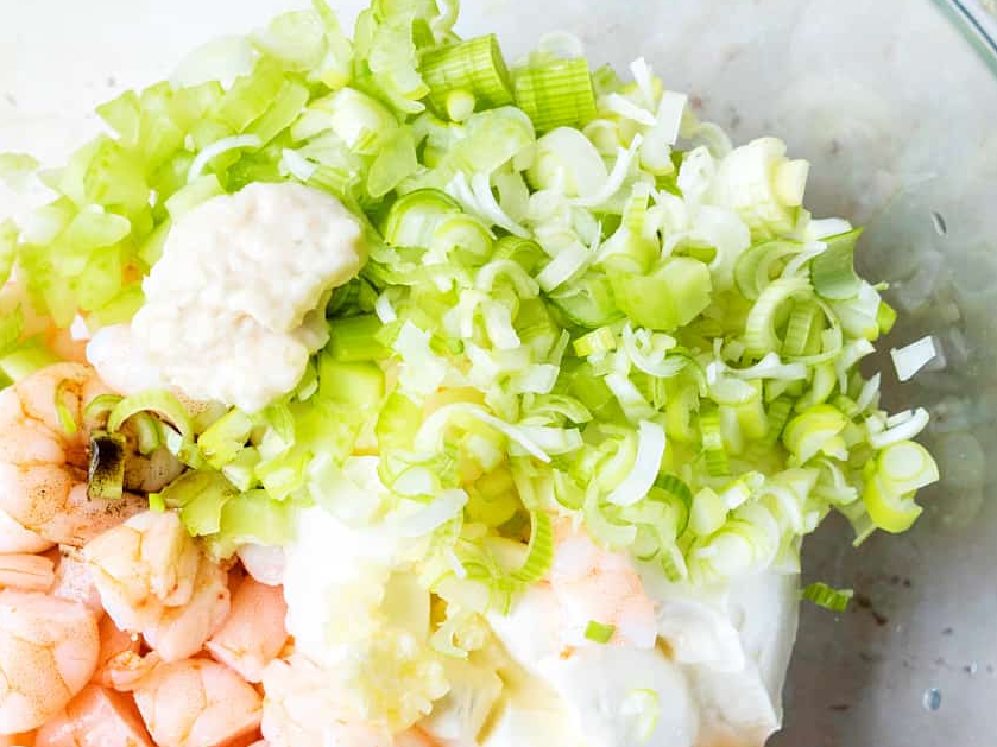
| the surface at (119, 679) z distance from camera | 478mm. |
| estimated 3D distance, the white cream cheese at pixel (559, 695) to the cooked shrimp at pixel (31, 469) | 102mm. |
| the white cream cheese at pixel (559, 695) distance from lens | 451mm. |
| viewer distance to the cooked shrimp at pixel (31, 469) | 461mm. |
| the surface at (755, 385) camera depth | 452mm. |
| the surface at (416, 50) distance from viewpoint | 461mm. |
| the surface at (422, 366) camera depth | 448mm. |
